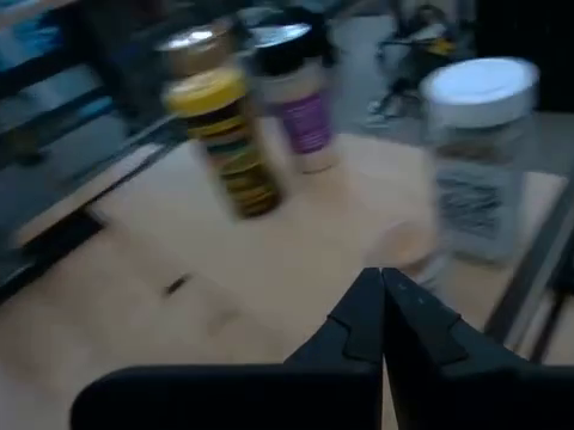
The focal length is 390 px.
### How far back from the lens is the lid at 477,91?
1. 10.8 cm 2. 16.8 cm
2

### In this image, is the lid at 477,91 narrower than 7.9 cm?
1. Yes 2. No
1

